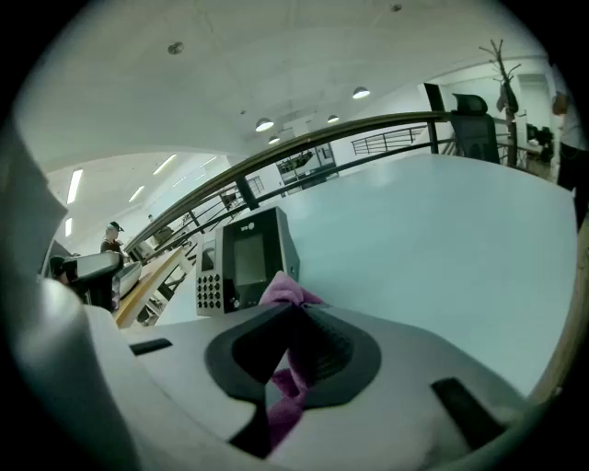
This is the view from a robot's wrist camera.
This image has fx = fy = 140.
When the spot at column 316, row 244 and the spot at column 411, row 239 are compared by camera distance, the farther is the spot at column 316, row 244.
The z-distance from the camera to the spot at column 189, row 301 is 23.7 centimetres.
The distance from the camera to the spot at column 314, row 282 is 17.4 centimetres.
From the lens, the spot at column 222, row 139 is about 328.0 centimetres away.
